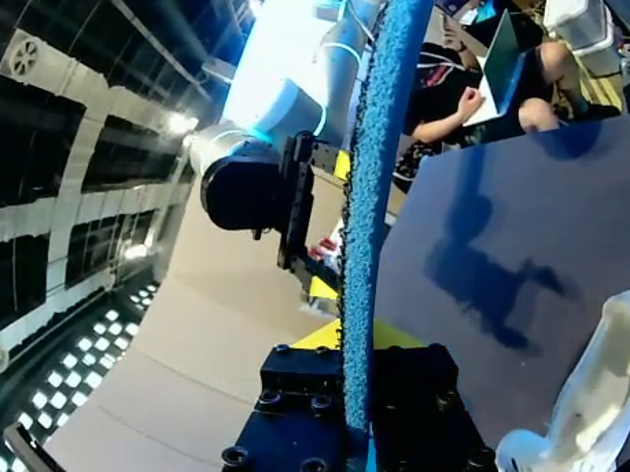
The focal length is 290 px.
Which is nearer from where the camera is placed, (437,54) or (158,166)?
(437,54)

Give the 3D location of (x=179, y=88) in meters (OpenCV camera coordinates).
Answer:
(-3.351, -3.314, 5.690)

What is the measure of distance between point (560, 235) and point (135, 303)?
824.6cm

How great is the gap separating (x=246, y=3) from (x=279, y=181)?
7968 mm

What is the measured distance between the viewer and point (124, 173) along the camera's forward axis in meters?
5.559

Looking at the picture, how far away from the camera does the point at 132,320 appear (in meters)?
6.206

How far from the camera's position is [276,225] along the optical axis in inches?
11.68

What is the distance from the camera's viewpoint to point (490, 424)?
0.949ft

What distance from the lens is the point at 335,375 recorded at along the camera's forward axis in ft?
0.242

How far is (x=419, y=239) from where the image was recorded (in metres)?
0.754

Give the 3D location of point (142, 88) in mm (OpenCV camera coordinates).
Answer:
(-3769, -2886, 4723)

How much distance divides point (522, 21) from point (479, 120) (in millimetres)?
1614

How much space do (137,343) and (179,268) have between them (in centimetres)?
81.9

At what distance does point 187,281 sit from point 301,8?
93.30 inches

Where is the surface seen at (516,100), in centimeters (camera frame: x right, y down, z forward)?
(71.7, -48.1, 77.7)

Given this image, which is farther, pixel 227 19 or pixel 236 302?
pixel 227 19

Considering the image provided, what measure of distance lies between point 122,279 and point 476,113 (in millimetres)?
8456

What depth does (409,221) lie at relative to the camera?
2.823 ft

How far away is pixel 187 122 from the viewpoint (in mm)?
6570

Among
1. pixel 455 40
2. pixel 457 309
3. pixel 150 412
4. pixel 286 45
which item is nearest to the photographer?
pixel 457 309

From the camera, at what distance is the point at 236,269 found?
8.165ft

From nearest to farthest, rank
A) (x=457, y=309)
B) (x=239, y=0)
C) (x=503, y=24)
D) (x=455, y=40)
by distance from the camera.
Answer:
1. (x=457, y=309)
2. (x=503, y=24)
3. (x=455, y=40)
4. (x=239, y=0)

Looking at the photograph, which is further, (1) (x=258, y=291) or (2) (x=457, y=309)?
(1) (x=258, y=291)
